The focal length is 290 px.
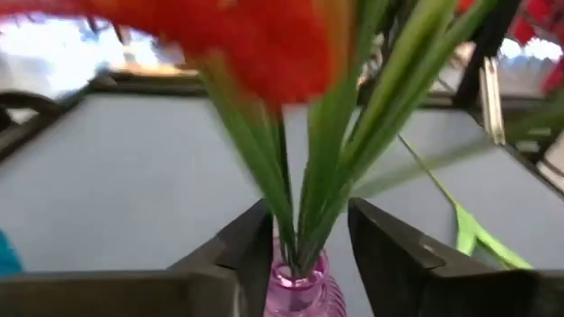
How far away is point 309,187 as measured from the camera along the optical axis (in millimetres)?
85

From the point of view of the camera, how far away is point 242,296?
0.202 feet

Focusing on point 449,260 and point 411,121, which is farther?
point 411,121

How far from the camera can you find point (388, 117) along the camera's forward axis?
7.3 cm

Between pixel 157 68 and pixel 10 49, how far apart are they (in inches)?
145.50

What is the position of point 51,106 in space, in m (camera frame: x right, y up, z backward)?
(-0.358, 0.081, -0.450)

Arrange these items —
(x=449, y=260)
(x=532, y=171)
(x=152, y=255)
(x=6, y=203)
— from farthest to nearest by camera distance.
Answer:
(x=532, y=171) > (x=6, y=203) > (x=152, y=255) > (x=449, y=260)

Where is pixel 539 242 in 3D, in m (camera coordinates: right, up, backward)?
(0.284, -0.093, -0.314)

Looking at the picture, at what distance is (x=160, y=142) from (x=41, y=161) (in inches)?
5.73

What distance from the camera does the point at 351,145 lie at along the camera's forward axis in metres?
0.077

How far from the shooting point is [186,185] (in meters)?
0.357

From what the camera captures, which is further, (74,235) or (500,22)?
(500,22)

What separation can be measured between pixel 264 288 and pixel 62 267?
26.2 cm

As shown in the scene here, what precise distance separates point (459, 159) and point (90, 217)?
0.501 m

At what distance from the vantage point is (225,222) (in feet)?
1.029

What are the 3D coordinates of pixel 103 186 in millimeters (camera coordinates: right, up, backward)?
(-213, -33, -346)

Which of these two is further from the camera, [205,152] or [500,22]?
[500,22]

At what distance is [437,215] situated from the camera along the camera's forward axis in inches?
13.39

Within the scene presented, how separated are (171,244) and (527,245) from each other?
1.235ft

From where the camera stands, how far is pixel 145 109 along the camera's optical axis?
514mm

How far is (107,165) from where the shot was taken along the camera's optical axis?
0.378 meters

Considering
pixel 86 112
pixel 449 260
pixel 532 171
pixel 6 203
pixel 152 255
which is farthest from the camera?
pixel 86 112

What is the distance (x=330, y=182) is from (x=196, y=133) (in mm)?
408
